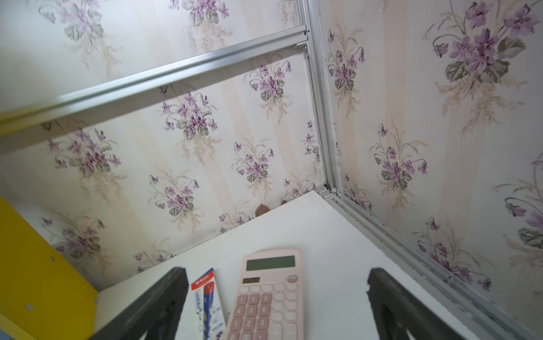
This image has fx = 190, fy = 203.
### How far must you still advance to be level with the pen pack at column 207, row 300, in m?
About 0.148 m

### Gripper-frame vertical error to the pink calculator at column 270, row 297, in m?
Down by 0.225 m

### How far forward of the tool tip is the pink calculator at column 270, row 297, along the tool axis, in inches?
About 5.1 in

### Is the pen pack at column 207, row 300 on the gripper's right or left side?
Left

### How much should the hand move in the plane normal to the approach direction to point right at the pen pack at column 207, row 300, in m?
Left by 0.123 m and down by 0.268 m

